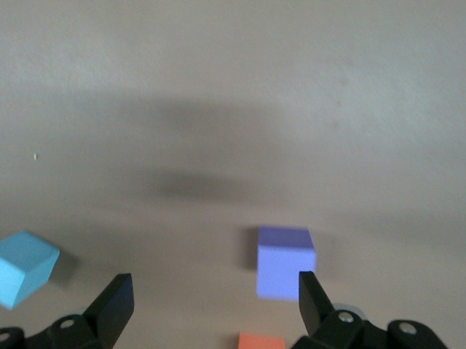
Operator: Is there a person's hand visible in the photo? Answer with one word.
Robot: No
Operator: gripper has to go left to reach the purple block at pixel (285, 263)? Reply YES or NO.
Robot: NO
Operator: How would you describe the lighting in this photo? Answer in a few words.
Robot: Dim, with soft shadows
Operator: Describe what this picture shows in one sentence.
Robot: Black gripper fingers reach in from the bottom edge over a plain greyish surface with a light-blue block, a purple block and part of an orange object on it.
